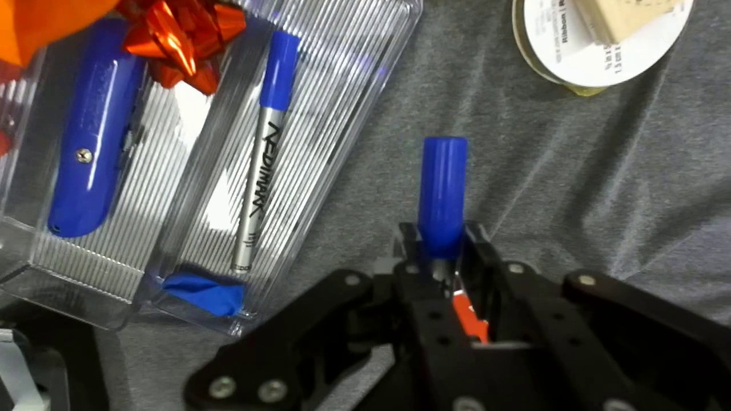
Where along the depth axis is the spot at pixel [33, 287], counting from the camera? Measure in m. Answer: Roughly 0.292m
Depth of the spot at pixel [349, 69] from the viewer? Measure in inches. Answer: Roughly 10.4in
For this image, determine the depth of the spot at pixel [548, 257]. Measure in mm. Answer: Roughly 318mm
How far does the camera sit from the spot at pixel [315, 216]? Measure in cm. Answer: Roughly 29.7cm
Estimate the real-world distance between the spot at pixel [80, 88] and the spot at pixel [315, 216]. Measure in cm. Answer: Roughly 15.5cm
